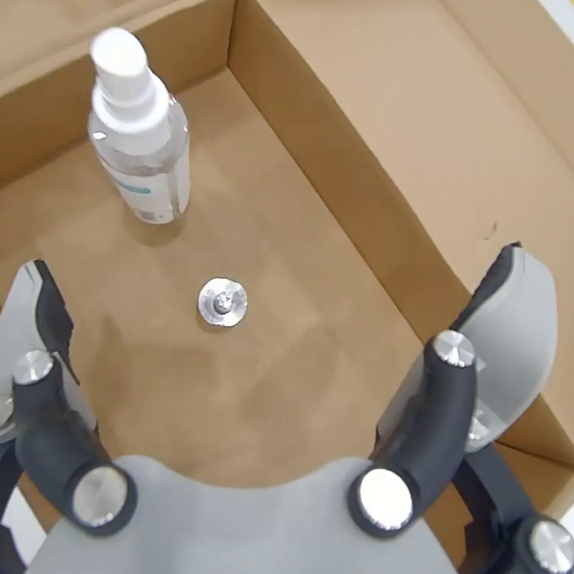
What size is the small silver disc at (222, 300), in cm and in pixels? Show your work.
Real span ≈ 3.0 cm
Edges: (222, 277), (222, 327)
Span in pixels = 327 - 277 = 50 px
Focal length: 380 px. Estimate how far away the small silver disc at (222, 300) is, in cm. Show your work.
Depth = focal length · real span / span in pixels = 380 · 3.0 / 50 = 22.8 cm
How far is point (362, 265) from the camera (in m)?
0.26
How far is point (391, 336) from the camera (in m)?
0.25
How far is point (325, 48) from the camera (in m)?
0.21
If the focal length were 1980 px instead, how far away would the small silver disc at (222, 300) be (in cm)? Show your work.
Depth = focal length · real span / span in pixels = 1980 · 3.0 / 50 = 118.8 cm
